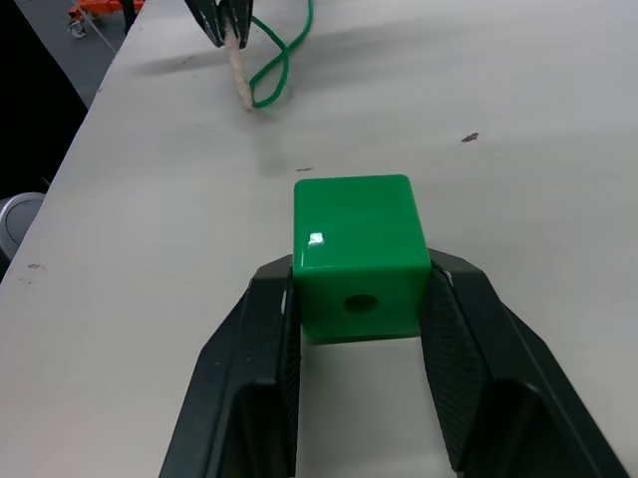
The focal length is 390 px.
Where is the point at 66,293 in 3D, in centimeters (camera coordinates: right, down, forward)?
(-7.8, 1.8, 11.9)

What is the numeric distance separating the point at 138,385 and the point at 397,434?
6.4 cm

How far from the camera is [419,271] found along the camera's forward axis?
0.079 m

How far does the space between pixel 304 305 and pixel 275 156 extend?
7.7cm

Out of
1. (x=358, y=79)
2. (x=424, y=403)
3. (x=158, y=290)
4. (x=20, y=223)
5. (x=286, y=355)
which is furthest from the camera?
(x=20, y=223)

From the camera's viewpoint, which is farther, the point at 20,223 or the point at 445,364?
the point at 20,223

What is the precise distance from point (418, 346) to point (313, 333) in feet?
0.085

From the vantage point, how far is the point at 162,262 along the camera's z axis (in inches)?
4.76

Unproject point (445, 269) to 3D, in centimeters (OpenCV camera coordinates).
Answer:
(2.5, 0.7, 7.8)

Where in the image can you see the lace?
(280,62)

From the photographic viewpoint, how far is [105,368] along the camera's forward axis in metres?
0.102

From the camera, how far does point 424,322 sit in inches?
3.40

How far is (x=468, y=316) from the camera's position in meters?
0.066

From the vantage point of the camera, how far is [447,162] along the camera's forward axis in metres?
0.136

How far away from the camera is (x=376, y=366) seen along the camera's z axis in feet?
0.307

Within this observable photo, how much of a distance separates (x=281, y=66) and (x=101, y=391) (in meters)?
0.155

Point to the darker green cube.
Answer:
(359, 254)

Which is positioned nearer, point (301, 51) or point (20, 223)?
point (301, 51)

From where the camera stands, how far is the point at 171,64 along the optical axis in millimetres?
203
